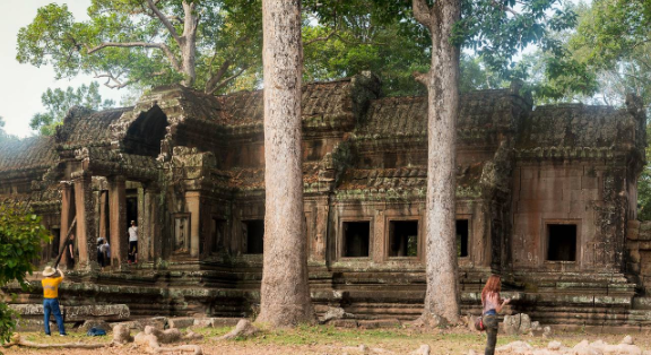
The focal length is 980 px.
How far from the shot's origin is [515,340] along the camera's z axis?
15100mm

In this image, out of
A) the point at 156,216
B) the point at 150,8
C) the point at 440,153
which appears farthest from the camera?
the point at 150,8

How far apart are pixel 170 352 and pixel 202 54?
26412 mm

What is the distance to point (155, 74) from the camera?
32.2 m

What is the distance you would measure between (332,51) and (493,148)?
38.3 ft

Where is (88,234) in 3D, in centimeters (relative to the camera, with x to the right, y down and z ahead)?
(-475, 114, 1953)

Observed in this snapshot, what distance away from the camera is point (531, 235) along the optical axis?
69.2 feet

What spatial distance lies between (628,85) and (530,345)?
30.8m

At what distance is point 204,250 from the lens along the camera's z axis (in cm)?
2131

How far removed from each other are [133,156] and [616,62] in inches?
1016

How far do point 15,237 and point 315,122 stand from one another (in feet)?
43.8

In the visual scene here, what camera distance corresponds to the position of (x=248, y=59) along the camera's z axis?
101ft

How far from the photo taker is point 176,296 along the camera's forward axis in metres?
19.6

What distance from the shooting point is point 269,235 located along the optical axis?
15.8 m

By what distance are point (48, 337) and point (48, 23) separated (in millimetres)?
19224

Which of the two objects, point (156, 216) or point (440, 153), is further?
point (156, 216)

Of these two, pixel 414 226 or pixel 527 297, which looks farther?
pixel 414 226

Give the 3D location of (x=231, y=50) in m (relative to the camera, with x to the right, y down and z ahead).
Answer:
(-2.96, -3.99, 30.77)

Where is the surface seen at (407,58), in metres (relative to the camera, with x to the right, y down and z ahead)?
(2.44, -3.55, 29.27)

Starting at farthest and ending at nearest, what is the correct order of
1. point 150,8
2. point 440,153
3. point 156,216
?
point 150,8
point 156,216
point 440,153

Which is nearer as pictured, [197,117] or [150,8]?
[197,117]

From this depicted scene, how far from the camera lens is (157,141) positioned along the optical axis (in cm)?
2416

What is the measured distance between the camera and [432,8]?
61.5ft
